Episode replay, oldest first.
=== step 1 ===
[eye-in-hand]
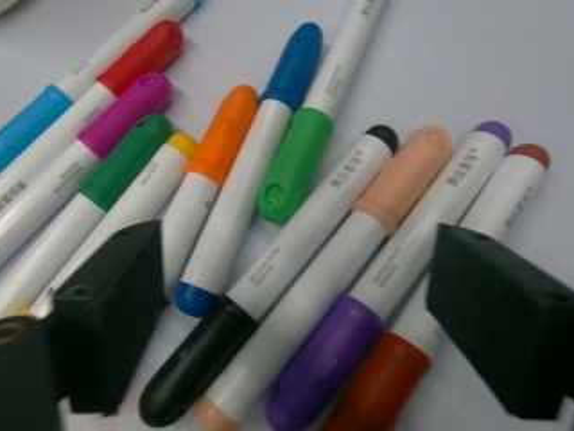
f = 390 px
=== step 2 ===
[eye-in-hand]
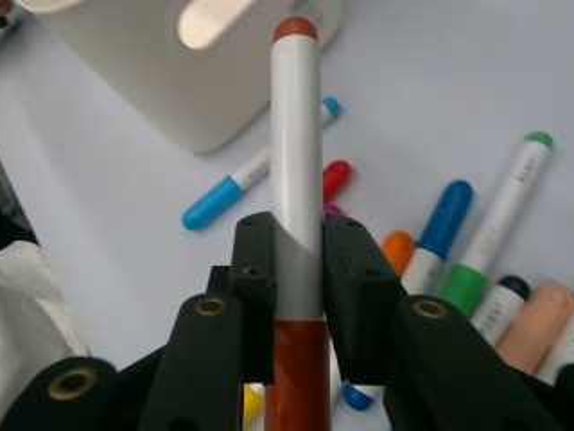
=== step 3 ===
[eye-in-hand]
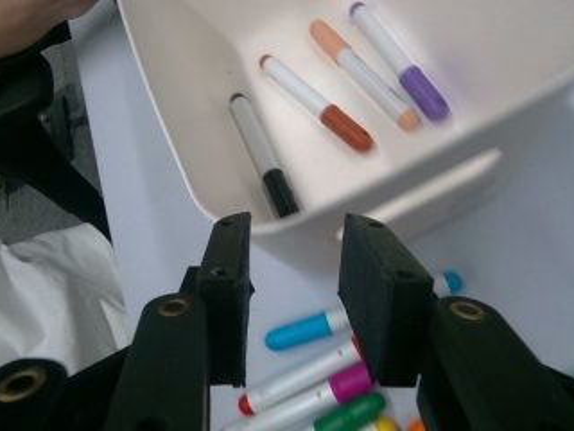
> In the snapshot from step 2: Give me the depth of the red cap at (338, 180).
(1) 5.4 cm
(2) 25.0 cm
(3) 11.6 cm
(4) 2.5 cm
2
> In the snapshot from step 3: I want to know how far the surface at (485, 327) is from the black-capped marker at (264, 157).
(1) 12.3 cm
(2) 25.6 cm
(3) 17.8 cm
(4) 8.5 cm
2
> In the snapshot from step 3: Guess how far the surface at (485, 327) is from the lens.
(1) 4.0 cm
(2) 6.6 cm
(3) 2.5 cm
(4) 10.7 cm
2
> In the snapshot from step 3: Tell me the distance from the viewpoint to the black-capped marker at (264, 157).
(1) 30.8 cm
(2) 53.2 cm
1
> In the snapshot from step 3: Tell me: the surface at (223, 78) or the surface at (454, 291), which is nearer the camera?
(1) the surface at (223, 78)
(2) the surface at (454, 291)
2
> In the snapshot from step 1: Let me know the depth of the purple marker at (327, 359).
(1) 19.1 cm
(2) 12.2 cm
2
